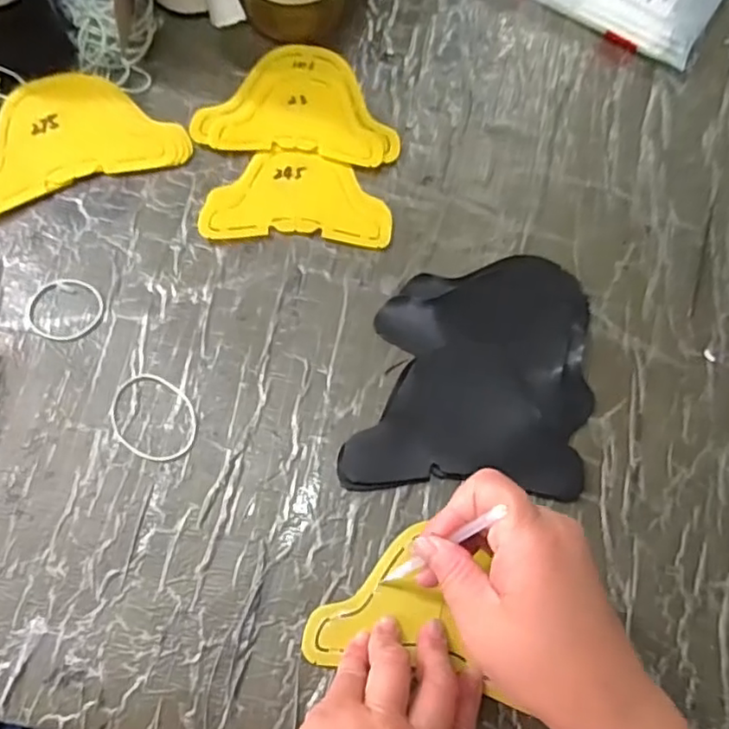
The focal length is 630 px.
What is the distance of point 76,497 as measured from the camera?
0.358 m

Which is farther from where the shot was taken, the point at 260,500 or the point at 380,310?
the point at 380,310

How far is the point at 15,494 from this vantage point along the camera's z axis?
1.175ft

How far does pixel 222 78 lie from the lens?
0.489 meters

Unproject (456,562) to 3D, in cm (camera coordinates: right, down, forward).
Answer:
(4.3, 9.4, 28.6)

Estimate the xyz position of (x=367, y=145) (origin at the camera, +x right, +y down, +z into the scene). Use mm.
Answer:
(2, -150, 469)

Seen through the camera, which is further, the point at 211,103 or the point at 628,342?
the point at 211,103

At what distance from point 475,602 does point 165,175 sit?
0.353 metres

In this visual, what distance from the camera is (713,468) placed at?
0.387m

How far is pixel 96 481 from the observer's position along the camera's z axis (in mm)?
364

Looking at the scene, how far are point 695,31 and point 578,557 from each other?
17.03 inches

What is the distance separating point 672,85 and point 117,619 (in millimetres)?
535

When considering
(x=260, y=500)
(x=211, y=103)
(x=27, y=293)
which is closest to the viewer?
(x=260, y=500)

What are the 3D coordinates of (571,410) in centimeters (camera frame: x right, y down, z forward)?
(12.7, 3.1, 39.1)

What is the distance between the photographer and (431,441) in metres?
0.378

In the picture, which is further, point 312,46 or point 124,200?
point 312,46

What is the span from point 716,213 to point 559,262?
121mm

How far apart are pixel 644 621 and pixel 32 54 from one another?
0.542 metres

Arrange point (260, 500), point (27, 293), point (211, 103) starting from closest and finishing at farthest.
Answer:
point (260, 500), point (27, 293), point (211, 103)

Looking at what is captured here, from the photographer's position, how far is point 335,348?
41.0cm

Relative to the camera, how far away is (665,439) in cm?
39.4

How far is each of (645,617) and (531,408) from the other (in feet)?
0.449

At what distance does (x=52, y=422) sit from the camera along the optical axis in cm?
37.7
